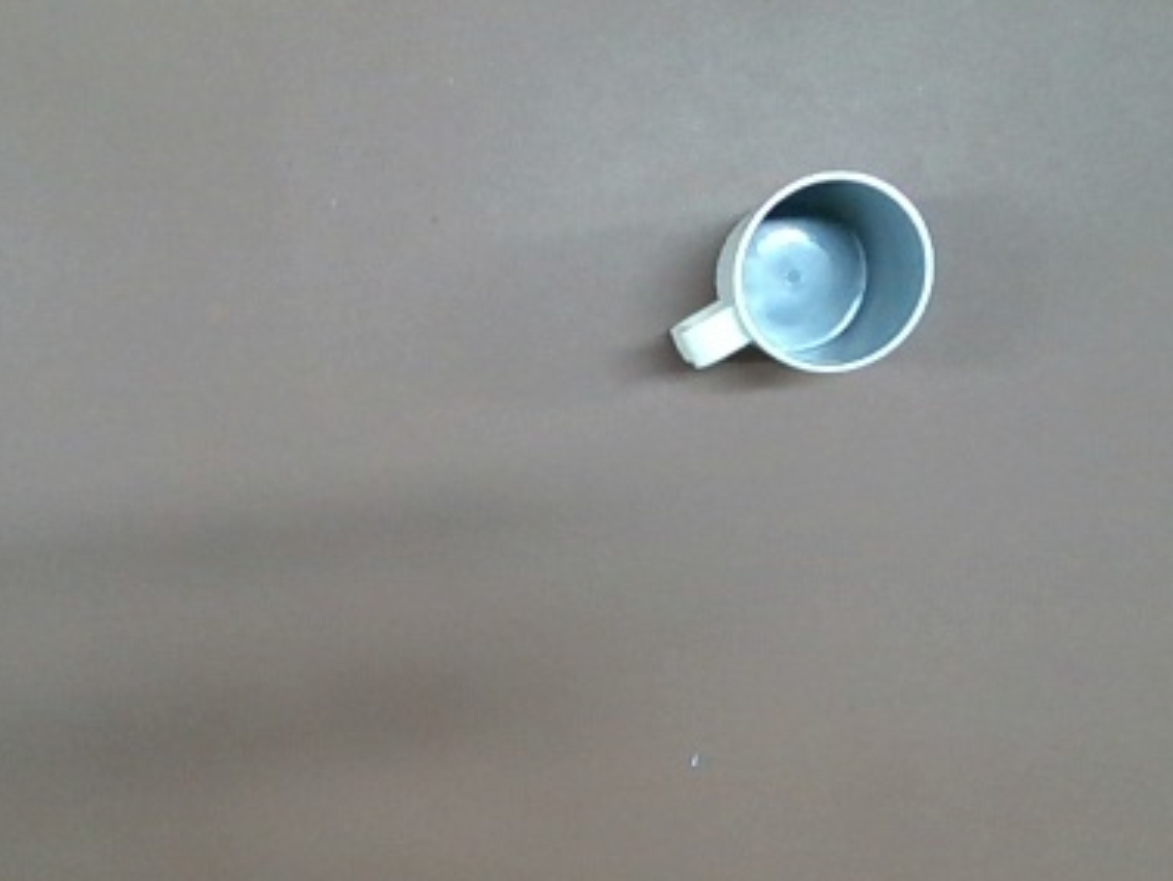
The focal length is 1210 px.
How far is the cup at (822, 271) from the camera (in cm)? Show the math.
Real size ~ 9.4 cm
Opposite edges: (718, 271), (932, 271)
Apparent size = 932 - 718 = 214 px
Depth = focal length * real size / apparent size = 1210 * 9.4 / 214 = 53.1 cm
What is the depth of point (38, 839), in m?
0.682
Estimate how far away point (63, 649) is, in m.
0.656
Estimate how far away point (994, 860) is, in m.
0.660
